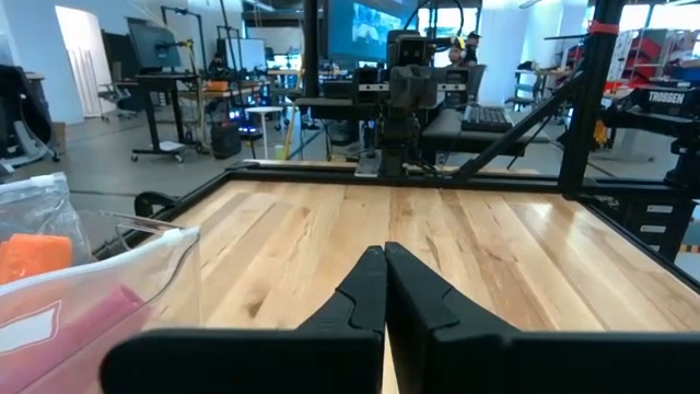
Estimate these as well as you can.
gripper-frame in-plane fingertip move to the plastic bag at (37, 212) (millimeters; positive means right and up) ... (-292, -62)
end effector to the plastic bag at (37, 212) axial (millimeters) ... 193
